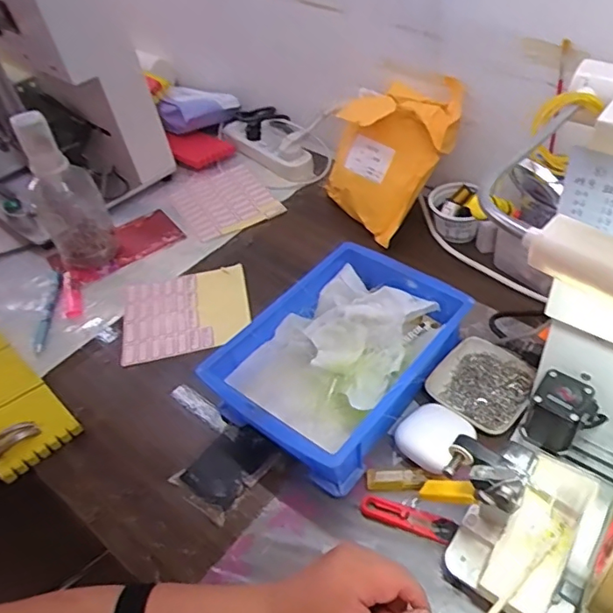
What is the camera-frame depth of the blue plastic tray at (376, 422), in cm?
58.1
